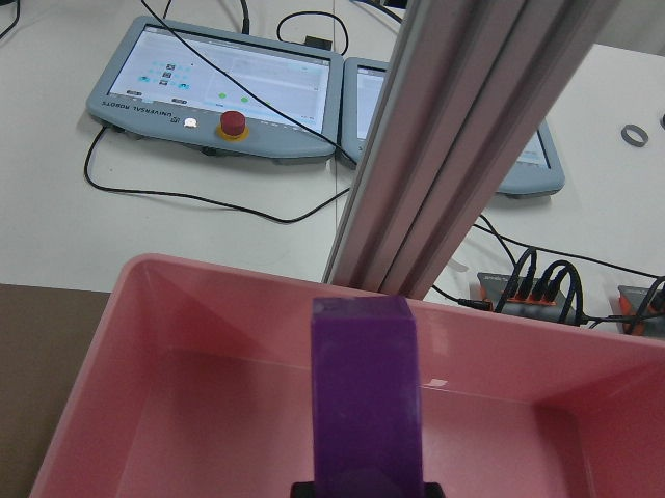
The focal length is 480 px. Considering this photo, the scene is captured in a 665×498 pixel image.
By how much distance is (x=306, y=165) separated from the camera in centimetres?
61.4

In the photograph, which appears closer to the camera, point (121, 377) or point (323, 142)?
point (121, 377)

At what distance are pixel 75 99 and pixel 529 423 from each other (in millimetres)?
624

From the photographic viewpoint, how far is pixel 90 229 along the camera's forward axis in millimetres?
507

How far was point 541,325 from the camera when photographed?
0.277 m

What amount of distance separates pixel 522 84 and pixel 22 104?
622 mm

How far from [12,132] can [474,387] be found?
22.62 inches

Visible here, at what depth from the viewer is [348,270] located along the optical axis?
0.279 metres

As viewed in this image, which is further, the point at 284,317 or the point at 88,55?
the point at 88,55

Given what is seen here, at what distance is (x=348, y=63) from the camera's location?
2.310ft

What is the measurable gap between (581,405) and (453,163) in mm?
238

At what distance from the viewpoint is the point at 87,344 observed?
1.074 ft

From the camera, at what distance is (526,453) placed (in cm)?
33.3

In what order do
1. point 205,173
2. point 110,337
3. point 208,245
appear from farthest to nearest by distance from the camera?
point 205,173, point 208,245, point 110,337

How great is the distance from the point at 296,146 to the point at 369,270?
342 mm

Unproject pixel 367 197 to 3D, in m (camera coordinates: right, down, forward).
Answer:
(0.016, -0.026, 0.228)

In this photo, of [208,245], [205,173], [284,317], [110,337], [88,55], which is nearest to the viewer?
[110,337]

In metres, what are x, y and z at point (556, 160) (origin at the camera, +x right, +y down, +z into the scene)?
(0.303, -0.125, 0.656)

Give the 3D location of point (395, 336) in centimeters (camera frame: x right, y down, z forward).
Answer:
(1.8, 2.5, 14.2)

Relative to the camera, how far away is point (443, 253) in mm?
267

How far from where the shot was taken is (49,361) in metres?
0.316

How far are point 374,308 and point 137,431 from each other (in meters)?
0.219

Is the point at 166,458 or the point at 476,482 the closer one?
the point at 166,458
